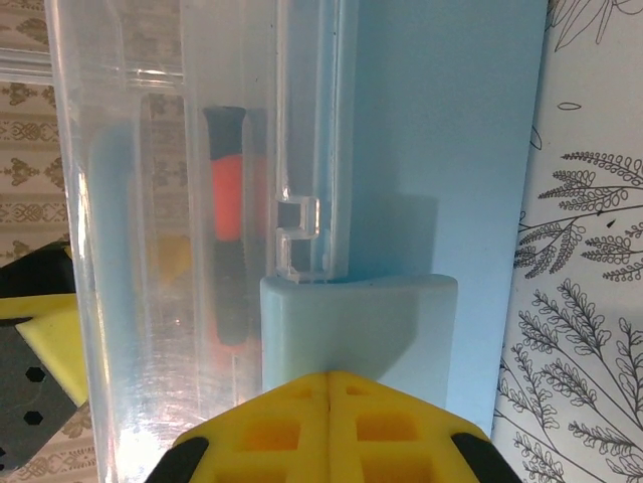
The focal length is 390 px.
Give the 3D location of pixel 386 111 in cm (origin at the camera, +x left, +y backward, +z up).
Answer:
(-1.6, -10.0, 3.3)

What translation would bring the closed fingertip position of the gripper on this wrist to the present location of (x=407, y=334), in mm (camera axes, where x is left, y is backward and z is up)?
(-19, -2, 13)

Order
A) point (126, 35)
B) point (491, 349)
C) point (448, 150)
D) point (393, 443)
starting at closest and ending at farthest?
point (393, 443) < point (126, 35) < point (448, 150) < point (491, 349)

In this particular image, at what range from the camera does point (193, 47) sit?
0.296 ft

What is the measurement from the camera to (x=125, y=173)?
0.096 meters

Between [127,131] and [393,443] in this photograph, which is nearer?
[393,443]

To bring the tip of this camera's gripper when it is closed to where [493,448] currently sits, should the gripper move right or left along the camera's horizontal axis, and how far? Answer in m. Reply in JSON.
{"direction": "right", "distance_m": 0.025}

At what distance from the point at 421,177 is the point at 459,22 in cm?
4.2

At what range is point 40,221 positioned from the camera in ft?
2.181

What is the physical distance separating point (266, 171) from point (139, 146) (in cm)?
3.1

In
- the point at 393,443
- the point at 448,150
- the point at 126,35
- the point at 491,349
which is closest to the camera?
the point at 393,443

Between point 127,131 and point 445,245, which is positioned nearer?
point 127,131

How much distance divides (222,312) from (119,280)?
28mm

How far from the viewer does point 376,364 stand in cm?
9.4

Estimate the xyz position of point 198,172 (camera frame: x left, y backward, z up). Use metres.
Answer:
(0.031, -0.097, 0.017)

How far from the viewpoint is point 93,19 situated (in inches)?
3.53

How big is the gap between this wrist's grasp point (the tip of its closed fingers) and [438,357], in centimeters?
2.9

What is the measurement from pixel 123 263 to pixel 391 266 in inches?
2.77

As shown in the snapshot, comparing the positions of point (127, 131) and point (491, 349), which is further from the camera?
point (491, 349)

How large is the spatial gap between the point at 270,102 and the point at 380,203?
1.48 inches

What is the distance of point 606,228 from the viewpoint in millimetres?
102

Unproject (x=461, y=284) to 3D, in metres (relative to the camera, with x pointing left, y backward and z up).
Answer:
(-0.042, -0.120, -0.013)

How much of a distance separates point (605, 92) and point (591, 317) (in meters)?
0.060

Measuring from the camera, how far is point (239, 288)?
102 millimetres

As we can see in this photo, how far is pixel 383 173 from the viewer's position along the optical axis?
0.337 feet

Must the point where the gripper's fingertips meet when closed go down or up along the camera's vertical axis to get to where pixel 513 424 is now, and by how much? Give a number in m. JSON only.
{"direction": "down", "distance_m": 0.028}

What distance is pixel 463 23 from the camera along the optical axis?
104mm
